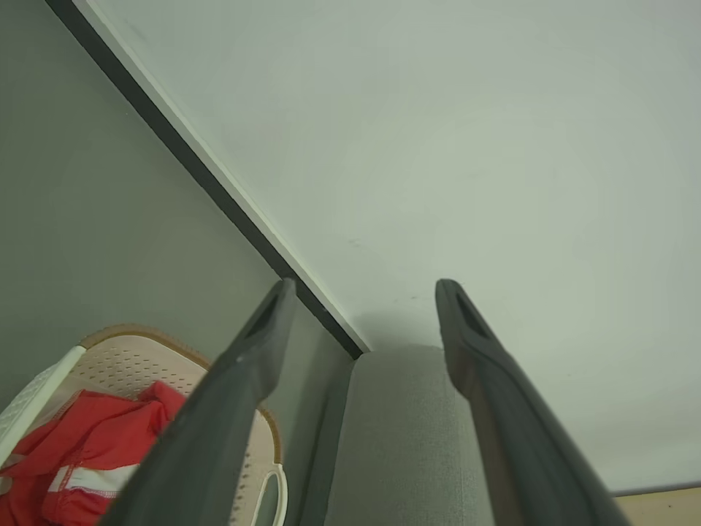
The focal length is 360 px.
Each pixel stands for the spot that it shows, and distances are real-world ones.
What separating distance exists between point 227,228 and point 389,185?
36.6cm

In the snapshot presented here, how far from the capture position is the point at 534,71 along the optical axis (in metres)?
0.51

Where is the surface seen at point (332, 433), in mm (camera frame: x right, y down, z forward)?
(-34, 337, 681)

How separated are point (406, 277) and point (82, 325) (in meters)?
0.56

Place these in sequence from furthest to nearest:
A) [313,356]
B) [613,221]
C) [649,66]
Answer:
1. [313,356]
2. [613,221]
3. [649,66]

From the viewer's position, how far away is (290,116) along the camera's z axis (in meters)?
0.59

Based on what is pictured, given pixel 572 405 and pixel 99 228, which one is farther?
pixel 572 405

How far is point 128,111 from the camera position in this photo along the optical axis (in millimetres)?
644

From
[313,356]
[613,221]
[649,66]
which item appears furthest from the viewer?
[313,356]

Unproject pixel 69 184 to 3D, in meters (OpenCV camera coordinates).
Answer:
(-0.404, -0.113, 0.512)

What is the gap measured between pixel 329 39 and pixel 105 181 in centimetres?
41.0

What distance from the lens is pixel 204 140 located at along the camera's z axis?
0.63m

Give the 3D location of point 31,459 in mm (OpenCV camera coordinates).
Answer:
(-309, 191, 326)

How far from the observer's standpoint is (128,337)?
0.36 meters

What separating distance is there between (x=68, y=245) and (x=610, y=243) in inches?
35.61

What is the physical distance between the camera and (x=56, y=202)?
487 mm

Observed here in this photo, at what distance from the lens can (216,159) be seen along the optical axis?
2.135 ft

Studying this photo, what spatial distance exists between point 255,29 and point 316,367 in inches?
26.84

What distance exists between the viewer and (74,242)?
0.49 m

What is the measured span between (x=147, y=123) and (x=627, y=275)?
37.99 inches

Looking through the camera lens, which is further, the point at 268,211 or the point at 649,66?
the point at 268,211

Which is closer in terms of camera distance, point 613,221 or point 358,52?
point 358,52

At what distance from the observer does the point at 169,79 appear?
0.58 metres
